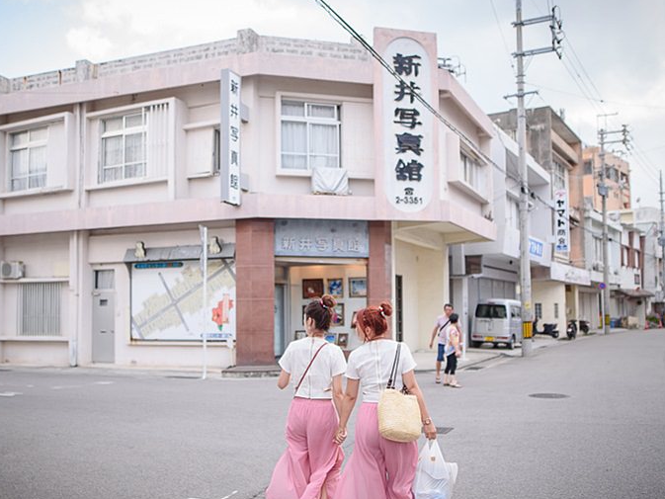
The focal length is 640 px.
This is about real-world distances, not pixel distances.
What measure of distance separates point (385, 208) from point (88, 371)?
9987 mm

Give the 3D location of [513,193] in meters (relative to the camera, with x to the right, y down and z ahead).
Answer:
(8.86, -2.75, 31.96)

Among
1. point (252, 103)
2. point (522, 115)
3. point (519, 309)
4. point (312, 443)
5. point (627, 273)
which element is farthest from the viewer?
point (627, 273)

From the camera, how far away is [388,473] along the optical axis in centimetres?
437

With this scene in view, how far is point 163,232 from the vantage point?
766 inches

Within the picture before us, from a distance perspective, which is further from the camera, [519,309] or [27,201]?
[519,309]

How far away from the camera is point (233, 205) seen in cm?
1752

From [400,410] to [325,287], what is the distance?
16794mm

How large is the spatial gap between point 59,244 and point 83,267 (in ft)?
4.77

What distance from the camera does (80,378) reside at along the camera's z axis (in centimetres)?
1640

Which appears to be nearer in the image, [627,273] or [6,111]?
[6,111]

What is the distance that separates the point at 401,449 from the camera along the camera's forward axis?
14.3ft

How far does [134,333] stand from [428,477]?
16890 mm

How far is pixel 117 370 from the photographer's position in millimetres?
18746

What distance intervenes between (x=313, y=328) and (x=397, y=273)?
706 inches

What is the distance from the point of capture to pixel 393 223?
19643mm

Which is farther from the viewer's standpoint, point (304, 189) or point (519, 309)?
point (519, 309)

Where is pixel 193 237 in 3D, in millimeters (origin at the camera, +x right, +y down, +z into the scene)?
(-4158, -352, 19065)

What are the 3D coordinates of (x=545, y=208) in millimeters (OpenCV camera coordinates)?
(12244, -2312, 37444)

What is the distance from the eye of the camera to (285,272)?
811 inches

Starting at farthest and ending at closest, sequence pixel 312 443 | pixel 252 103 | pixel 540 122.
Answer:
1. pixel 540 122
2. pixel 252 103
3. pixel 312 443

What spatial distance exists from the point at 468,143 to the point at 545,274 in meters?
18.2

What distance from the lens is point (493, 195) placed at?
26.7 meters
